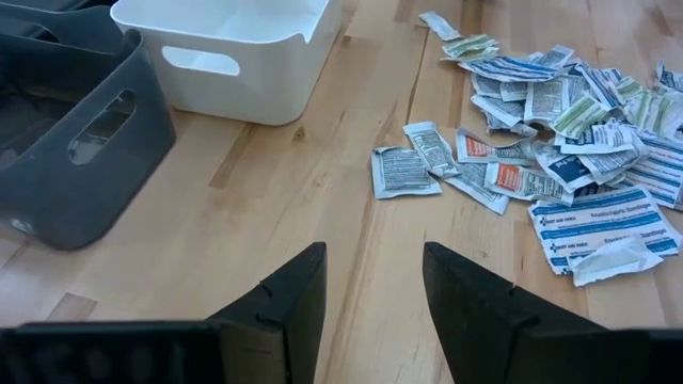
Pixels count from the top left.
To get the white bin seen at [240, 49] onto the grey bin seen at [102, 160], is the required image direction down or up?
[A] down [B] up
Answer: A
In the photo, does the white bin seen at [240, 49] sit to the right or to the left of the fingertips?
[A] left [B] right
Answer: A
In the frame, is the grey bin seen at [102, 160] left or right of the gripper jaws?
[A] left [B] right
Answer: A
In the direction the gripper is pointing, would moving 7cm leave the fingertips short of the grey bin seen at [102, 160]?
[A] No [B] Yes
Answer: B
